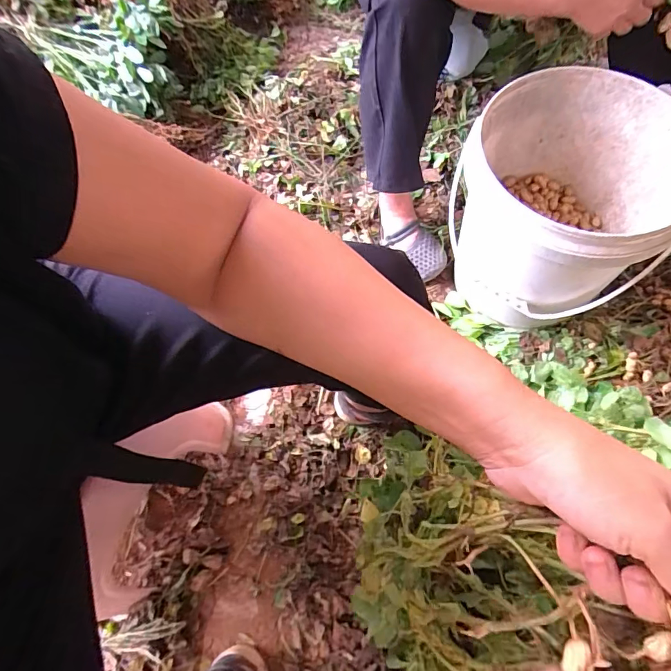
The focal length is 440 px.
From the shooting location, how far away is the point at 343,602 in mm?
672

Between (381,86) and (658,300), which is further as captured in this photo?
(658,300)

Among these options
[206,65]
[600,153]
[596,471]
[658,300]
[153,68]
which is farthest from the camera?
[206,65]

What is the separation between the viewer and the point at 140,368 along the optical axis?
42.9 centimetres

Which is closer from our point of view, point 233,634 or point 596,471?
point 596,471

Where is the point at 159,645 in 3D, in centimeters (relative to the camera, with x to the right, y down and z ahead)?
(-24.6, 43.7, 68.6)

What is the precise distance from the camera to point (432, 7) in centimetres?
58.9

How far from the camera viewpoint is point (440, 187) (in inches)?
36.69

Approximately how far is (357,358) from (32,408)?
30.3 cm

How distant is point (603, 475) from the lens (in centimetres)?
19.3

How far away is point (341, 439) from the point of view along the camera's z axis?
0.77 m

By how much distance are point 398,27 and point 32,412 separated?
615 millimetres

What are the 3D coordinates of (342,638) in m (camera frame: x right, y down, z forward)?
(0.014, 0.429, 0.664)

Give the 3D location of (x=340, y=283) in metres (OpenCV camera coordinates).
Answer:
(0.004, -0.033, 0.265)

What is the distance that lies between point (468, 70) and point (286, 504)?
39.23 inches

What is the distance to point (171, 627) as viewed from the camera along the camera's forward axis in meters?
0.68

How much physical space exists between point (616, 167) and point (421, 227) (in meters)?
0.35

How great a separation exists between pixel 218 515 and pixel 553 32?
94.2cm

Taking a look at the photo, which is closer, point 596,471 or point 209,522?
point 596,471

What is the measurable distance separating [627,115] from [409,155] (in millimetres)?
332

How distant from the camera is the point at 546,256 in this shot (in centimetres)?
53.1

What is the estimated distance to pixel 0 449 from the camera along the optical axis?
0.39 m

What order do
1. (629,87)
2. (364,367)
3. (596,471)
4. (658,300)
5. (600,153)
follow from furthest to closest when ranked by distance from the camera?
(658,300) > (600,153) > (629,87) > (364,367) > (596,471)
